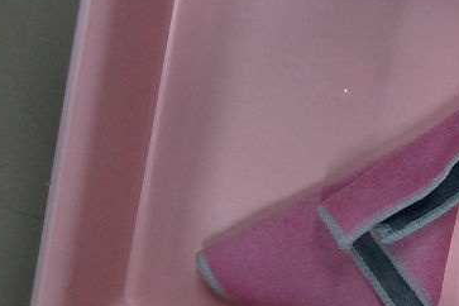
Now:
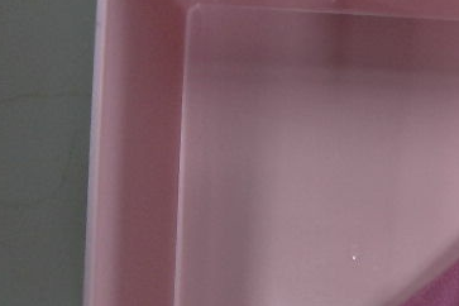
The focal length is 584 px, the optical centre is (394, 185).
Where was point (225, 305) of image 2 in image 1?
[206, 127]
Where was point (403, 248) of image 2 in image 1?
[393, 102]
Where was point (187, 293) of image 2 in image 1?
[169, 109]
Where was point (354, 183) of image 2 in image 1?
[354, 28]
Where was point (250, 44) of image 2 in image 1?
out of view
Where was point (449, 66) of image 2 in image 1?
out of view
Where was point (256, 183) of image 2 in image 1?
[254, 10]
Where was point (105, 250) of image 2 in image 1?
[99, 16]
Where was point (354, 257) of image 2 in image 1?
[343, 102]
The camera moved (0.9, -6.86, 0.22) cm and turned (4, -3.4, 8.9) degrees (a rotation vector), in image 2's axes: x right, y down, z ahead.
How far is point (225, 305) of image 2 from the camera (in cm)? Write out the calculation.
Same point in image 1: (206, 127)
Lens distortion: small
Without the rotation = (206, 127) rotated by (-4, 3.4, -8.9) degrees = (241, 195)
Parallax in y = 195 - 305 = -110 px
Pixels from centre = 195 - 185 = 10 px
Depth = (focal length * move down - pixels from centre * move ahead) / parallax = (584 * (-6.86) - 10 * 0.22) / (-110) = (-4006.24 - 2.2) / (-110) = -4008.44 / (-110) = 36.4 cm
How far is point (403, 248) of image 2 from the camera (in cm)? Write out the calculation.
Same point in image 1: (393, 102)
Lens distortion: small
Without the rotation = (393, 102) rotated by (-4, 3.4, -8.9) degrees = (418, 142)
Parallax in y = 142 - 248 = -106 px
Pixels from centre = 142 - 185 = -43 px
Depth = (focal length * move down - pixels from centre * move ahead) / parallax = (584 * (-6.86) - (-43) * 0.22) / (-106) = (-4006.24 - (-9.46)) / (-106) = -3996.78 / (-106) = 37.7 cm
